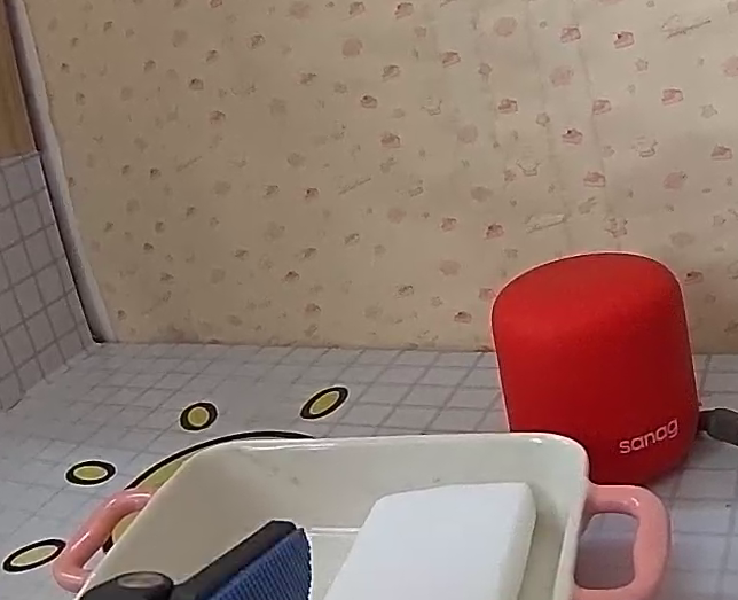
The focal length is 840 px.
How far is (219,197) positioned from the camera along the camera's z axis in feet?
1.67

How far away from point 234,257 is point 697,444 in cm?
30.2

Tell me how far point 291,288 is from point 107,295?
16.3 cm

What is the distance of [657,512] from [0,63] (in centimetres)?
50.0

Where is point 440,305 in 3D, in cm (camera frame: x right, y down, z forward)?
(3.9, 0.3, 47.3)

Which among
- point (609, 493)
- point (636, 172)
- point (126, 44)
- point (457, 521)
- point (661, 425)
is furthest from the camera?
point (126, 44)

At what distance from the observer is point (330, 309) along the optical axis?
508 mm

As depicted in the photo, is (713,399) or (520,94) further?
(520,94)

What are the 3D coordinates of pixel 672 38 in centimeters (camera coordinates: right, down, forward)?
(13.0, -11.8, 35.0)

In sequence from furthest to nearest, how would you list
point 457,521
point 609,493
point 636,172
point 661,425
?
1. point 636,172
2. point 661,425
3. point 457,521
4. point 609,493

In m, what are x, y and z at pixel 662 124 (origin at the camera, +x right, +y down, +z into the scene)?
(0.132, -0.081, 0.369)

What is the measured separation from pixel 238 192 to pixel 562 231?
0.19 m

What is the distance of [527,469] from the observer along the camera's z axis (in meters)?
0.29

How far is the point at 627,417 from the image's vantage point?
11.87 inches

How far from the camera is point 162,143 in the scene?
0.51m

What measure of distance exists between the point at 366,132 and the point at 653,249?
0.525 feet

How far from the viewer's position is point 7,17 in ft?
1.75

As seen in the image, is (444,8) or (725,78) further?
(444,8)

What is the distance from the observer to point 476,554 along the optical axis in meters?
0.26

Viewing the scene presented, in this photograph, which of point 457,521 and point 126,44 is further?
point 126,44

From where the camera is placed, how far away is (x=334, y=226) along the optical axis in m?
0.48

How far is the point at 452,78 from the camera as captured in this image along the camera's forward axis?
0.41 metres

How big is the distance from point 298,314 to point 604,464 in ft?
0.84
